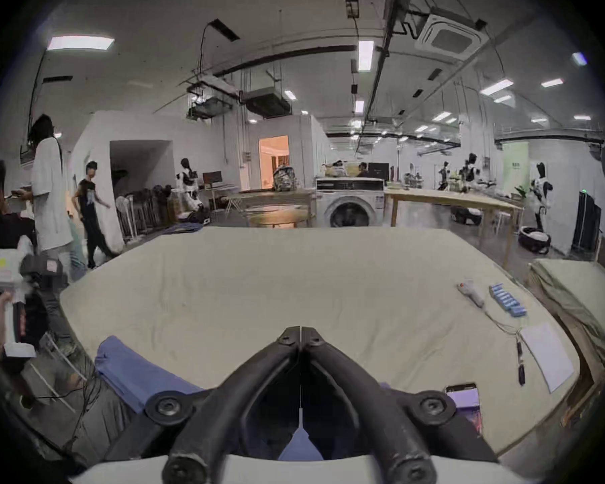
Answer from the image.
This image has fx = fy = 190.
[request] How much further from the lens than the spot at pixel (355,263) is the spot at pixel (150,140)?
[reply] about 8.9 ft
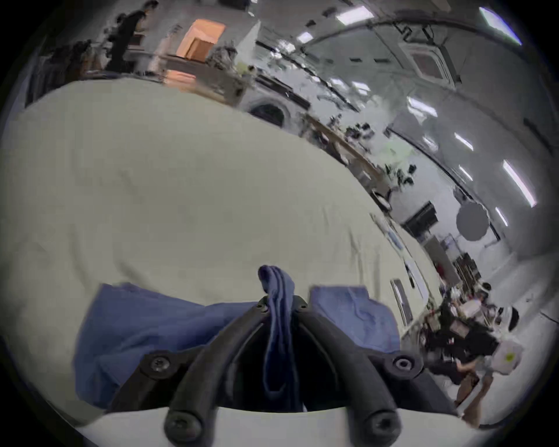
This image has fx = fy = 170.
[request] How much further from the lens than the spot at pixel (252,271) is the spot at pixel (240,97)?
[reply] about 3.0 ft
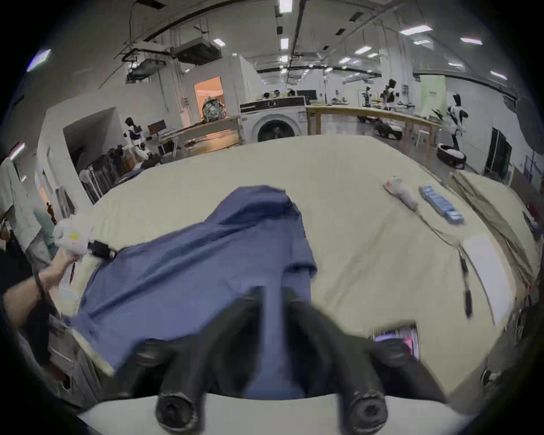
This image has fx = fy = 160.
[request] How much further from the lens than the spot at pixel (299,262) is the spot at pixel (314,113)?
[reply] about 3.4 ft
